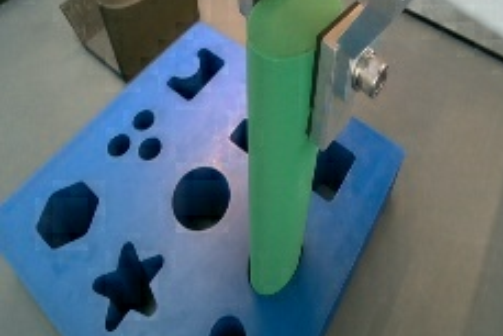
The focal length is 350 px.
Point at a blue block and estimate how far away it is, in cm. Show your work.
Pixel: (132, 242)
Opposite edges: (55, 158), (324, 328)
Apparent size = sqrt((324 - 55)^2 + (328 - 158)^2) = 318 px
True size: about 23.1 cm
Distance = focal length * true size / apparent size = 350 * 23.1 / 318 = 25.4 cm
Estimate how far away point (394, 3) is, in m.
0.097
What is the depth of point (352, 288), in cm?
27.6
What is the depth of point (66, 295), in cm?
22.2
